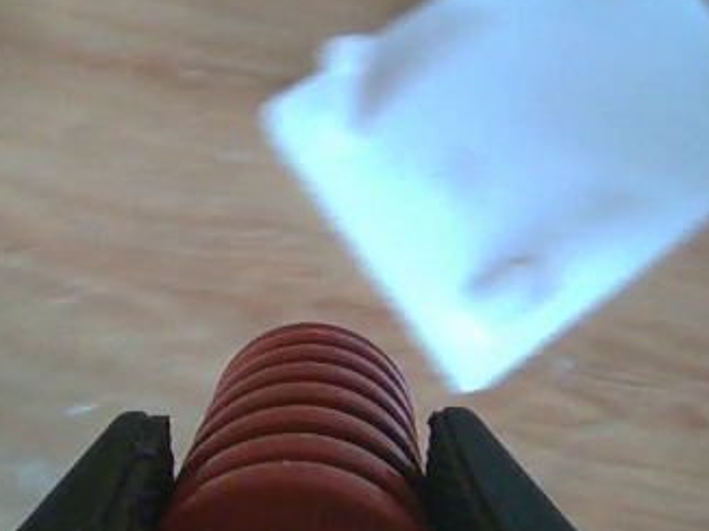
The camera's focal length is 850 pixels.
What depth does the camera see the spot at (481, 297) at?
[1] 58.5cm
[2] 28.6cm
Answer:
2
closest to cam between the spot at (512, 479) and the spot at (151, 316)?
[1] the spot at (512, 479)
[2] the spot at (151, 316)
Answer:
1
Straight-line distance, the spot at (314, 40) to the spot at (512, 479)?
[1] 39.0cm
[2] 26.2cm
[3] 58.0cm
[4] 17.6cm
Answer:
2
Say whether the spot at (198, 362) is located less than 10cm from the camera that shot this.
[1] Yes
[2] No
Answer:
2
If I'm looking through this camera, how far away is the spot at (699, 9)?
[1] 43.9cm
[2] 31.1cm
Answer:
2
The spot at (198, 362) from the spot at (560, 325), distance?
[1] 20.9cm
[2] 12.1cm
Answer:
2
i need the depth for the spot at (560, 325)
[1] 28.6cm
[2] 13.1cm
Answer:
1
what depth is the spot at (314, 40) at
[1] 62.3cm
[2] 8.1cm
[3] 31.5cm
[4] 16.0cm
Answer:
3
